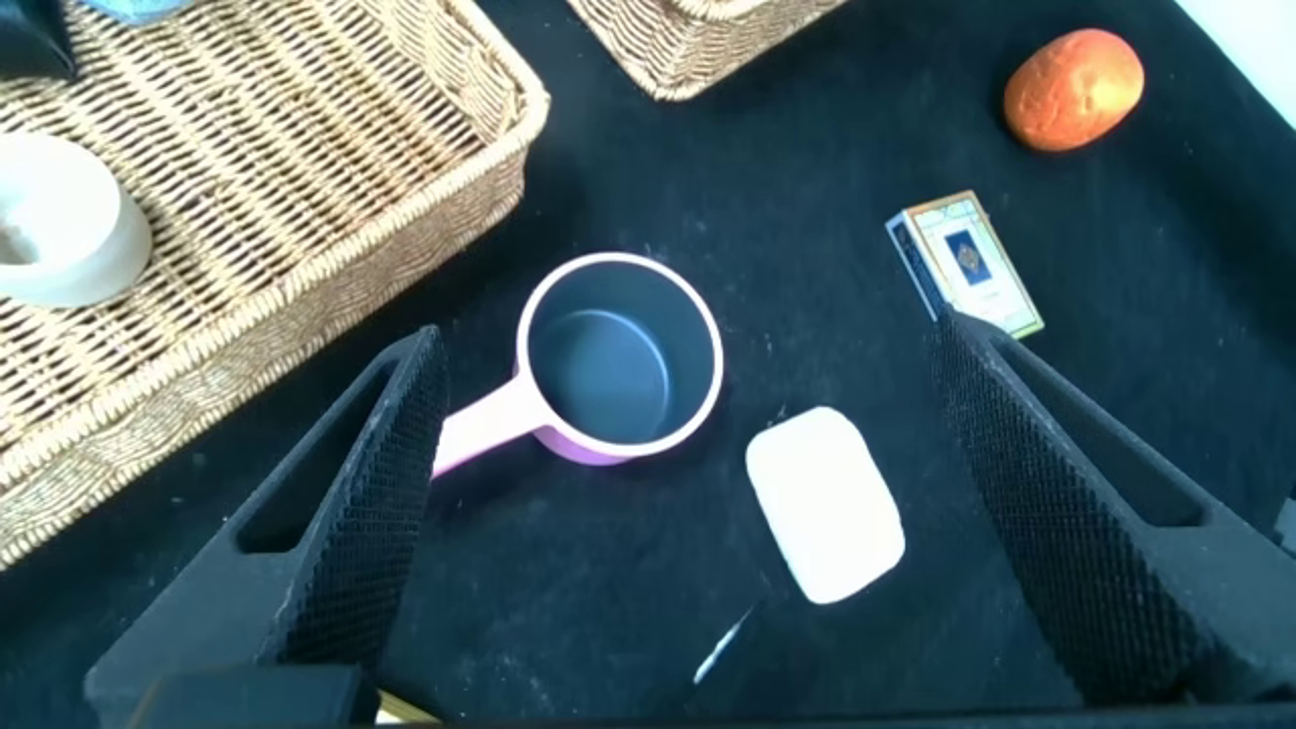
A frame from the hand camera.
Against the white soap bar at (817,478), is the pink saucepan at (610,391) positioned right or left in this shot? left
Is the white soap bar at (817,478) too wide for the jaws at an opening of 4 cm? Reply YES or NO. YES
